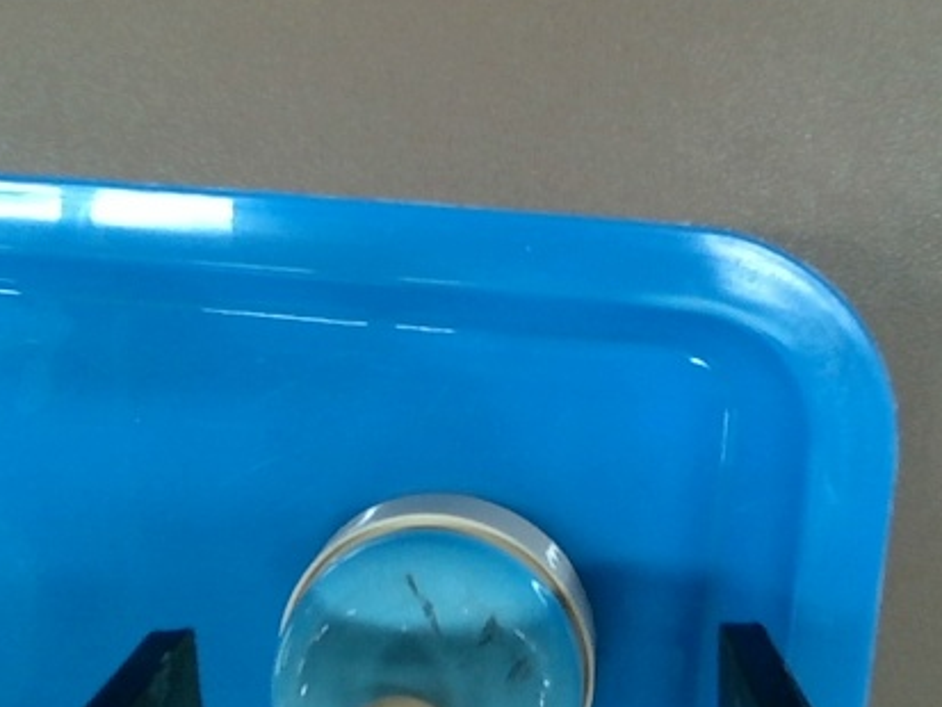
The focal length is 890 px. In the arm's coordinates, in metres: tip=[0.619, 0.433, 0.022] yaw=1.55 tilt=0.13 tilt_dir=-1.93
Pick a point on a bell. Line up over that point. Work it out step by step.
Bell: pixel (434, 669)
Going straight down, the gripper lands at: (458, 641)
Error right in the image: about -0.002 m
Error up in the image: about 0.002 m
Image right, in the arm's axes = (cos(yaw), sin(yaw)) = (cos(1.55), sin(1.55)) = (0.021, 1.000)
Image up, in the arm's axes = (-sin(yaw), cos(yaw)) = (-1.000, 0.021)
Move = error right * image right + error up * image up = -0.002 * (0.021, 1.000) + 0.002 * (-1.000, 0.021) = (-0.002, -0.002) m
New position = tip + move = (0.619, 0.433) + (-0.002, -0.002) = (0.617, 0.431) m
Length of the move = sqrt((-0.002)^2 + (-0.002)^2) = 0.003 m
Lined up to begin with (within 0.02 m)? 0.003 < 0.02, so yes
